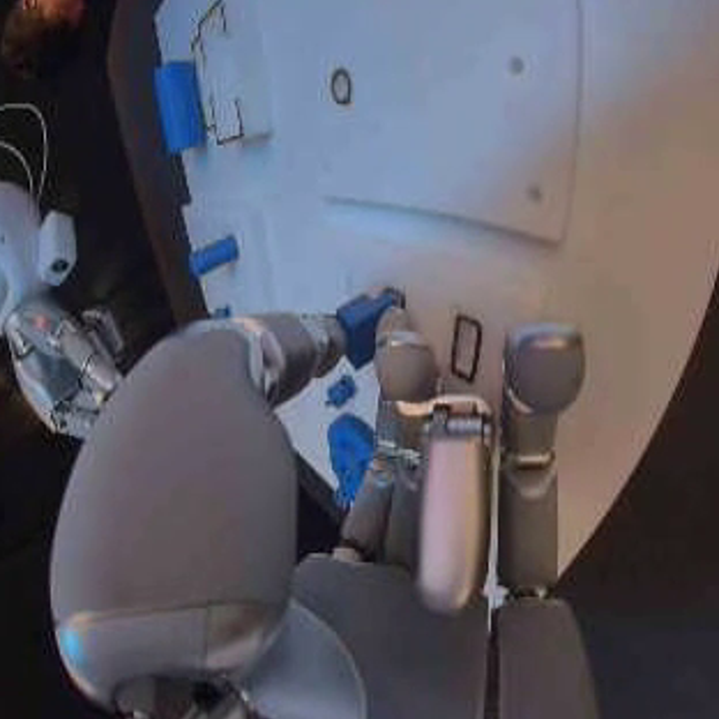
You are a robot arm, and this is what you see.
Which would the camera see as farther away: pixel (441, 102) or pixel (395, 289)?
Pixel (395, 289).
Which would the camera see as farther away: pixel (233, 291) or pixel (547, 226)?
Pixel (233, 291).
Which would the camera see as farther away: pixel (213, 197) or pixel (316, 217)?
Pixel (213, 197).
